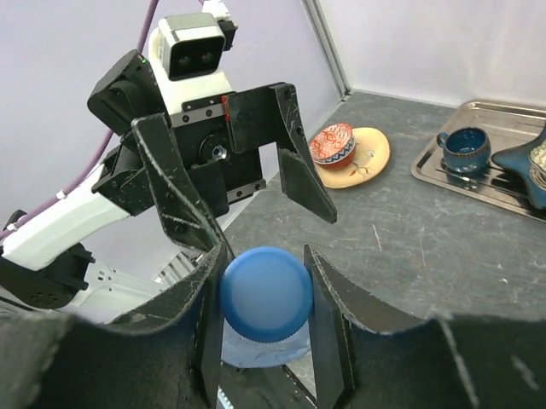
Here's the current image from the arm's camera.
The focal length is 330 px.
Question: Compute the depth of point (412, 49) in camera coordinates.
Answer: 0.800 meters

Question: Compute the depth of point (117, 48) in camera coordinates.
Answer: 0.677 meters

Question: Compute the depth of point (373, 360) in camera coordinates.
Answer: 0.031 meters

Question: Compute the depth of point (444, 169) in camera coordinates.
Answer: 0.710 meters

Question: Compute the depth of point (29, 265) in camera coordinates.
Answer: 0.426 meters

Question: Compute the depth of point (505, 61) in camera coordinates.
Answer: 0.669 meters

